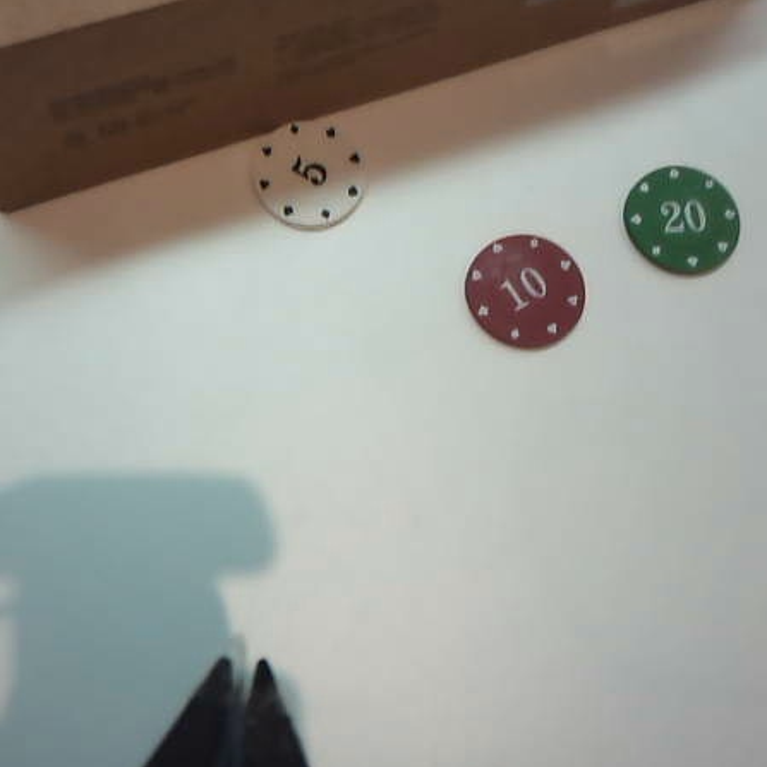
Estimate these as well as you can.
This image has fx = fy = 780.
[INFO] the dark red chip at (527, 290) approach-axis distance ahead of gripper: 6.8in
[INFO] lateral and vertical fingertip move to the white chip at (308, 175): 0.2in right, 0.5in up
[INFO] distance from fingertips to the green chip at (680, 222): 9.2in
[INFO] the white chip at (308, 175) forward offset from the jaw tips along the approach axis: 7.7in
